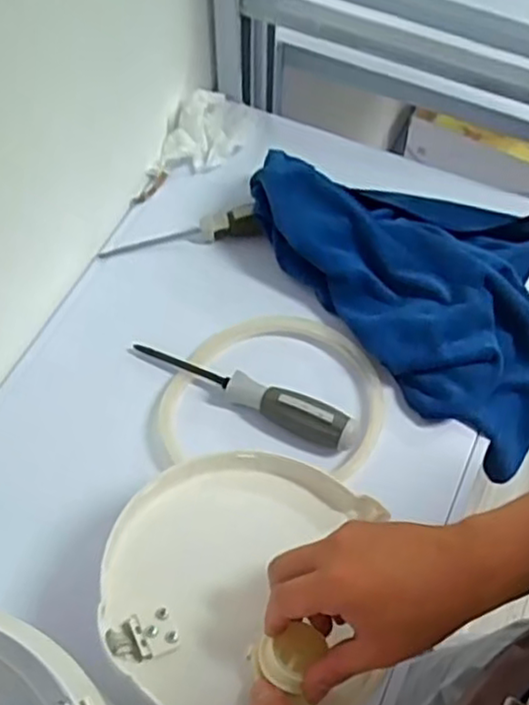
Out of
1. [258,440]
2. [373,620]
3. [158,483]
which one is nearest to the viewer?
[373,620]

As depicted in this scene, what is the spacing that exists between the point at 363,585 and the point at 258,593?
123 millimetres

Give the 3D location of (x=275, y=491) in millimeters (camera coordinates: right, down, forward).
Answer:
(9, 106, 517)

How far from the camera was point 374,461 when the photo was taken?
60.0cm

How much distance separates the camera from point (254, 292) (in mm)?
692

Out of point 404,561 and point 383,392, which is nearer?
point 404,561

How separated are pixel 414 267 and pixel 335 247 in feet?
0.236

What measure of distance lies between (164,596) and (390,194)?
0.483 m

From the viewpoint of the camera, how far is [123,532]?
45.5 centimetres

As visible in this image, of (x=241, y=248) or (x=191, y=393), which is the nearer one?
(x=191, y=393)

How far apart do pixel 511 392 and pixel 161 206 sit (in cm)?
38.9

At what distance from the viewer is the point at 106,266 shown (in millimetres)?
710

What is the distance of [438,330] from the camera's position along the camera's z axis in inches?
23.41

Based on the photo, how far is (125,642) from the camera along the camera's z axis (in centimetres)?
41.9

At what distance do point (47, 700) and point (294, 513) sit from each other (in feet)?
0.859

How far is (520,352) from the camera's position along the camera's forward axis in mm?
614

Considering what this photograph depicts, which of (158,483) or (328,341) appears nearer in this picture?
(158,483)

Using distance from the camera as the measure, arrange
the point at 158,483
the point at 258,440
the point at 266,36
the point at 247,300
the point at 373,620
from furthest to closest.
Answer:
the point at 266,36
the point at 247,300
the point at 258,440
the point at 158,483
the point at 373,620

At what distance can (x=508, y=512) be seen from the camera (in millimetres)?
394

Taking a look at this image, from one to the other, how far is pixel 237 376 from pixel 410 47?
0.387 meters

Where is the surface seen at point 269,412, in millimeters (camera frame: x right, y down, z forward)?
(5, 52, 581)

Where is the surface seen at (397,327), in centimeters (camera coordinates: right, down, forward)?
(11.5, -1.8, 60.6)

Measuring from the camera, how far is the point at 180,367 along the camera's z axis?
2.018 ft
